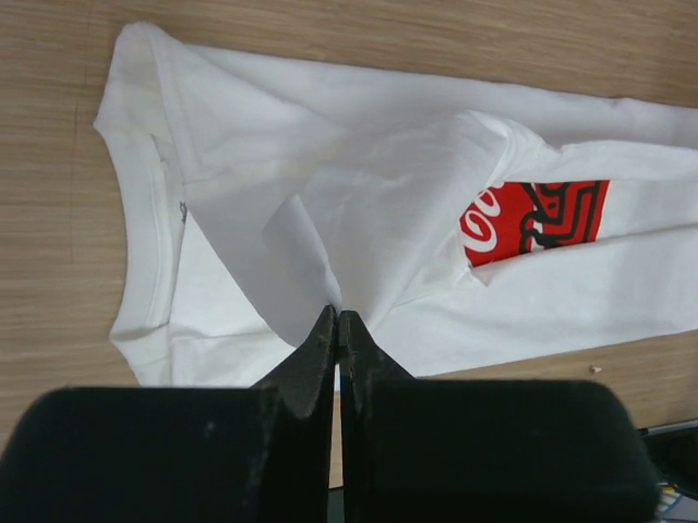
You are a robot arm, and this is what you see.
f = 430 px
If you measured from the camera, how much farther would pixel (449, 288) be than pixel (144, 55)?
115 mm.
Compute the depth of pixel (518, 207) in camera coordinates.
380 mm.
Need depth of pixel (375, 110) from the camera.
319 mm.
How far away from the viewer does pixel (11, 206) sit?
268 mm.
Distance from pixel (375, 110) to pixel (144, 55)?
158 mm.
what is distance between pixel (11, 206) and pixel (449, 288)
329 mm.
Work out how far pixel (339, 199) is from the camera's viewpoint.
286 mm.
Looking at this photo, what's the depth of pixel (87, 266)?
291 mm.
